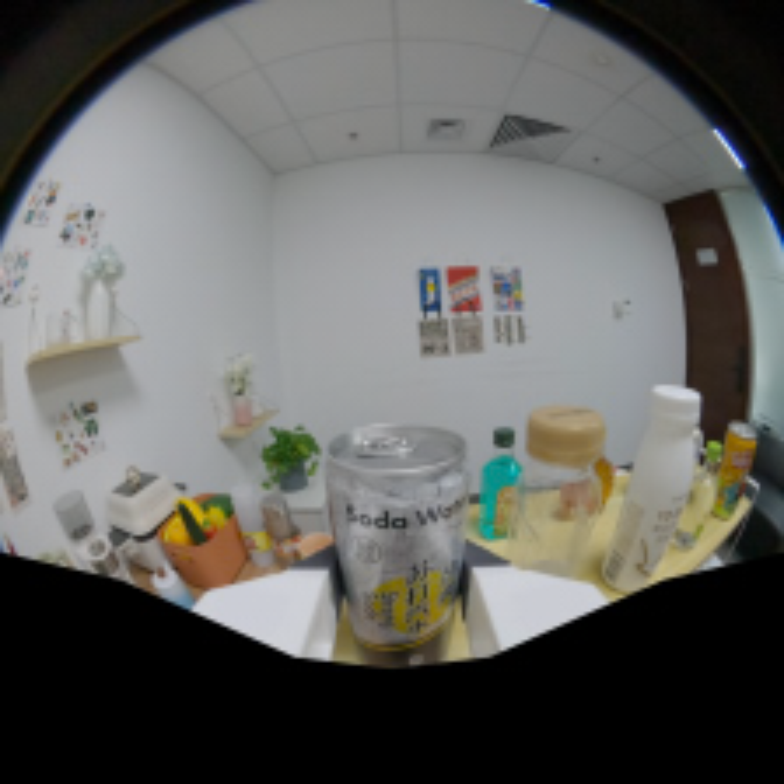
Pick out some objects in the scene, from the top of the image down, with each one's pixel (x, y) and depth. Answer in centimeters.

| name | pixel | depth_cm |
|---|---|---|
| red poster | [463, 281] | 180.8 |
| white flower vase | [243, 407] | 125.1 |
| green potted plant | [292, 456] | 128.1 |
| green mouthwash bottle | [502, 477] | 23.0 |
| clear jar with lid | [568, 481] | 11.7 |
| white bottle | [246, 498] | 58.6 |
| brown basket | [218, 561] | 50.8 |
| white bottle | [166, 582] | 38.6 |

